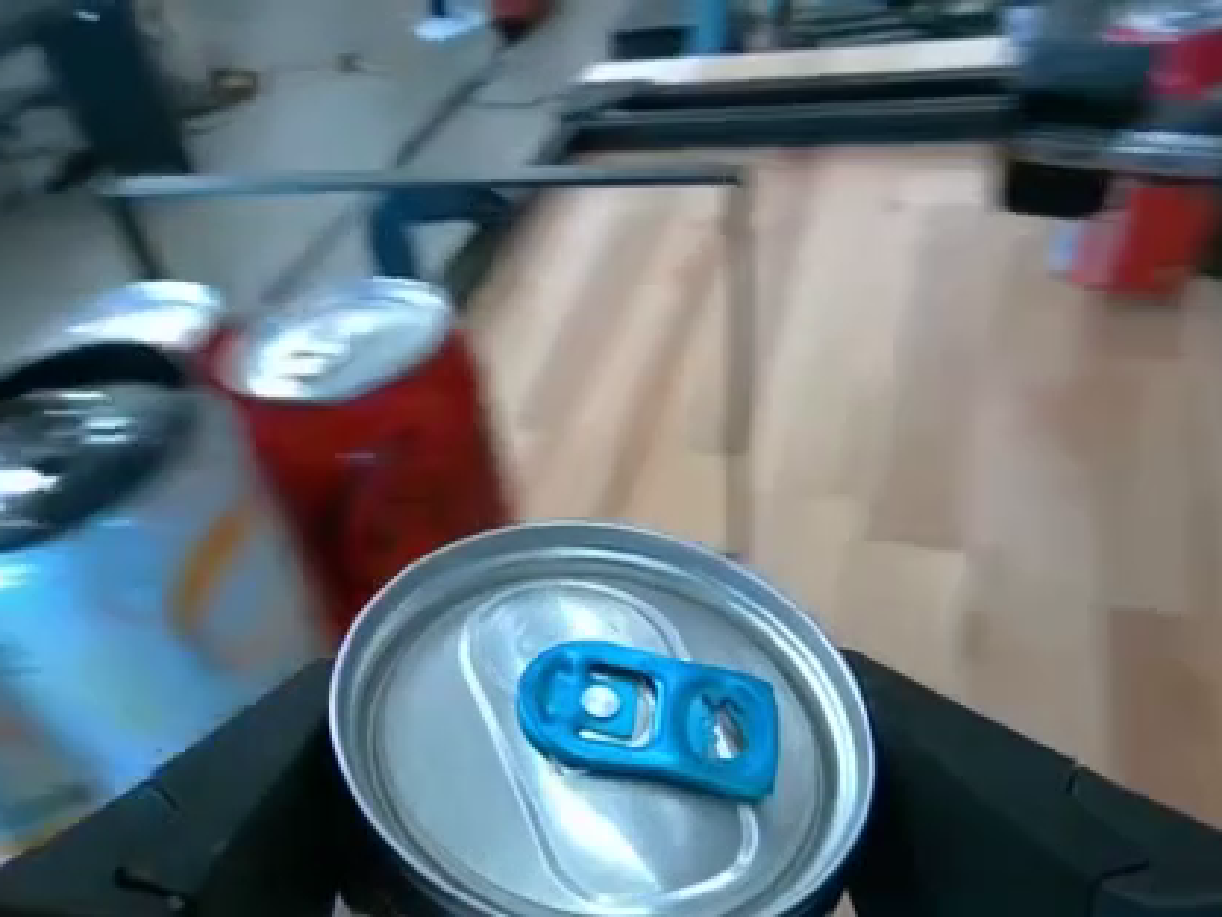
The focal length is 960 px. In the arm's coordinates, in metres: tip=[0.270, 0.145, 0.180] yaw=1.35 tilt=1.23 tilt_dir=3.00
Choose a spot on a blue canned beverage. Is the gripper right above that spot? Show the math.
Blue canned beverage: at (600, 748)
Going straight down, the gripper lands at: (584, 703)
Offset right in the picture ≈ 0.002 m
Offset up in the picture ≈ -0.020 m
Picture right, in the arm's axes = (cos(yaw), sin(yaw)) = (cos(1.35), sin(1.35)) = (0.219, 0.976)
Picture up, in the arm's axes = (-sin(yaw), cos(yaw)) = (-0.976, 0.219)
Move = offset right × picture right + offset up × picture up = 0.002 × (0.219, 0.976) + (-0.020) × (-0.976, 0.219) = (0.020, -0.002) m
New position = tip + move = (0.270, 0.145) + (0.020, -0.002) = (0.290, 0.143) m
Distance to move = √(0.020² + (-0.002)²) = 0.02010 m
Lined up (within 0.02 m)? 0.02010 ≥ 0.02, so no
